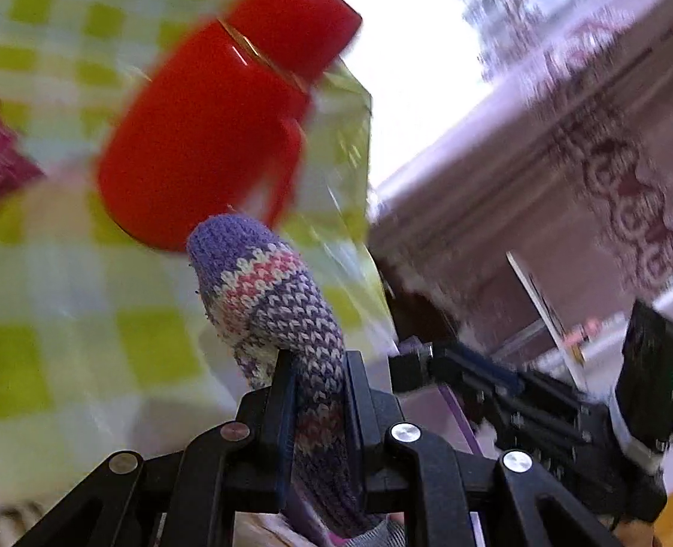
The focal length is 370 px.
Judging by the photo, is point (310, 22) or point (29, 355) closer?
point (29, 355)

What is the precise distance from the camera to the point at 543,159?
4.968 ft

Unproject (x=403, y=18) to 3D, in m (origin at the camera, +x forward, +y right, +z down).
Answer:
(0.789, 0.185, -0.665)

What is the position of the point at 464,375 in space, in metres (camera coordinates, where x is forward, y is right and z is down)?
(0.204, 0.076, 0.061)

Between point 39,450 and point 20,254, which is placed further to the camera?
point 20,254

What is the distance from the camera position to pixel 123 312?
21.7 centimetres

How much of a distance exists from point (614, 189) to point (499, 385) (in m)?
1.859

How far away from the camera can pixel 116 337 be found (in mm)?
204

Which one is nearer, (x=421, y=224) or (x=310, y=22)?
(x=310, y=22)

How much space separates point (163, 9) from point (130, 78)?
146mm

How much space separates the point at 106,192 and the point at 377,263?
1.822 m

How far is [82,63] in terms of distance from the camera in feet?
0.981

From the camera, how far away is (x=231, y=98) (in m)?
0.197

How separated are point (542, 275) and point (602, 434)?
182.2cm

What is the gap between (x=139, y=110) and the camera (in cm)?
20.6

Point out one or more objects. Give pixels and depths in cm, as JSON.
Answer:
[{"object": "purple striped knitted sock", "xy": [275, 305], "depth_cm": 11.0}, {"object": "checked tabletop", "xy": [42, 268], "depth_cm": 18.1}]

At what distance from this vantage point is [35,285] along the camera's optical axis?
0.173 meters

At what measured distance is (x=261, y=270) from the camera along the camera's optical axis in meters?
0.117
